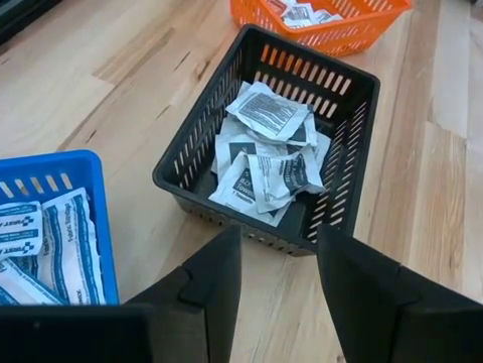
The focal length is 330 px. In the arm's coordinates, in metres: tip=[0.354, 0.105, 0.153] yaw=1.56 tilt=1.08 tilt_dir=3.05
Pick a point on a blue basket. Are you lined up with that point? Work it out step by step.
Blue basket: at (19, 237)
Spot straight below the gripper: (241, 343)
Offset right in the image ≈ -0.123 m
Offset up in the image ≈ 0.034 m
Image right, in the arm's axes = (cos(yaw), sin(yaw)) = (cos(1.56), sin(1.56)) = (0.011, 1.000)
Image up, in the arm's axes = (-sin(yaw), cos(yaw)) = (-1.000, 0.011)
Move = offset right × image right + offset up × image up = -0.123 × (0.011, 1.000) + 0.034 × (-1.000, 0.011) = (-0.035, -0.123) m
New position = tip + move = (0.354, 0.105) + (-0.035, -0.123) = (0.319, -0.018) m
Length of the move = √((-0.035)² + (-0.123)²) = 0.128 m
Lined up (within 0.02 m)? 0.128 ≥ 0.02, so no
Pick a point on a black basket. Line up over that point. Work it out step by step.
Black basket: at (265, 151)
Spot straight below the gripper: (241, 343)
Offset right in the image ≈ 0.012 m
Offset up in the image ≈ 0.126 m
Image right, in the arm's axes = (cos(yaw), sin(yaw)) = (cos(1.56), sin(1.56)) = (0.011, 1.000)
Image up, in the arm's axes = (-sin(yaw), cos(yaw)) = (-1.000, 0.011)
Move = offset right × image right + offset up × image up = 0.012 × (0.011, 1.000) + 0.126 × (-1.000, 0.011) = (-0.126, 0.013) m
New position = tip + move = (0.354, 0.105) + (-0.126, 0.013) = (0.228, 0.118) m
Length of the move = √((-0.126)² + 0.013²) = 0.127 m
Lined up before moving (within 0.02 m)? 0.127 ≥ 0.02, so no
